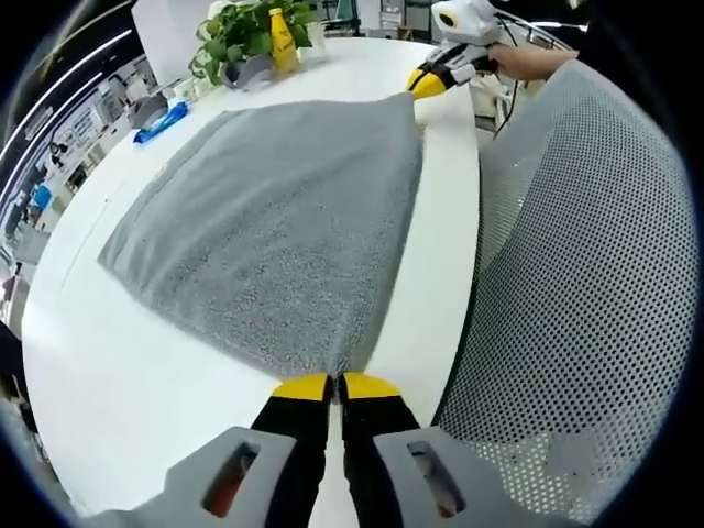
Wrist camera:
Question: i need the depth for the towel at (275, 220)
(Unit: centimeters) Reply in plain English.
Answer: Relative to the camera, the towel at (275, 220) sits at a depth of 18.0cm.

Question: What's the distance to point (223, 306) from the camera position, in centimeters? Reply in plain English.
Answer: In this image, the depth of point (223, 306) is roughly 14.7cm.

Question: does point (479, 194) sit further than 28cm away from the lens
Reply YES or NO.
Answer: NO

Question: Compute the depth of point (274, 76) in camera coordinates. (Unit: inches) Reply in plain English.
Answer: Point (274, 76) lies at roughly 16.7in from the camera.

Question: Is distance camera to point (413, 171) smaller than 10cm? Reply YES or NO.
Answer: NO

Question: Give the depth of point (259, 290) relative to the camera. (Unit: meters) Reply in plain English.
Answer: In this image, the depth of point (259, 290) is roughly 0.152m.

